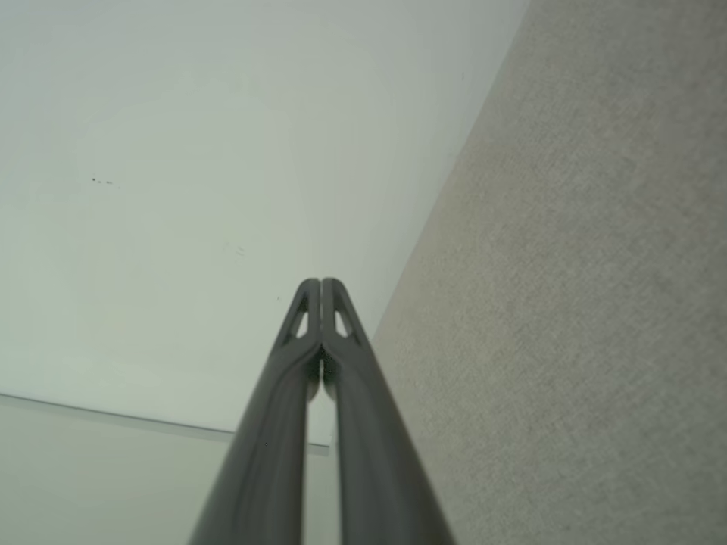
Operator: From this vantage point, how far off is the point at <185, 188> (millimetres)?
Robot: About 608 mm
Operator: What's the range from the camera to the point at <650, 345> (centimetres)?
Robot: About 16.3 cm
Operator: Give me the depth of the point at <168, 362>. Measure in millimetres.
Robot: About 881 mm
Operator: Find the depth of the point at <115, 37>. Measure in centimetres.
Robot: About 46.8 cm
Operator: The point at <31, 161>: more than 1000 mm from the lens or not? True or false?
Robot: False
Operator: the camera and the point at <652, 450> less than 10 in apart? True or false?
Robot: True
